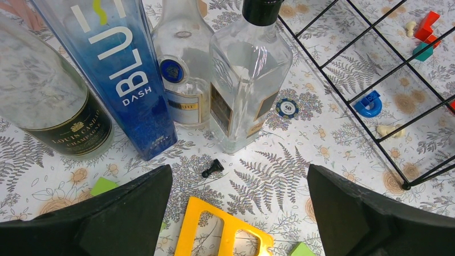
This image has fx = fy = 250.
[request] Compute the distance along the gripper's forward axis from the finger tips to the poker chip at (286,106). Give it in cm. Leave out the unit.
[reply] 24.2
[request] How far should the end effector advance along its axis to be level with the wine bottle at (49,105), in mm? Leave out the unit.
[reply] 97
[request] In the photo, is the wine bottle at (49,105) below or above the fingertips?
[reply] Above
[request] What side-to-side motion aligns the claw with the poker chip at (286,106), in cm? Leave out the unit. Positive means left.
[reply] -7.9
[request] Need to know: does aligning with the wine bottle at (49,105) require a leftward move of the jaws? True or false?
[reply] True
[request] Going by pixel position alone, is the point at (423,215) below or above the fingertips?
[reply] Below
